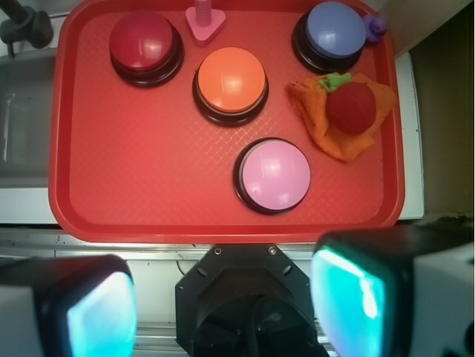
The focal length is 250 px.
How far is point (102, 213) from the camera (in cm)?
28.4
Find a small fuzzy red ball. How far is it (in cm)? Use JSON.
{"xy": [350, 108], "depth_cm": 23.3}
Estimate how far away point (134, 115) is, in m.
0.29
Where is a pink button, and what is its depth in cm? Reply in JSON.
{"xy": [274, 175], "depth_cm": 25.7}
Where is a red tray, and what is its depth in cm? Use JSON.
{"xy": [149, 193], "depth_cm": 28.7}
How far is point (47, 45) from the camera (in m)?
0.29
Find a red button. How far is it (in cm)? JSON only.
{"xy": [145, 44], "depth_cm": 25.6}
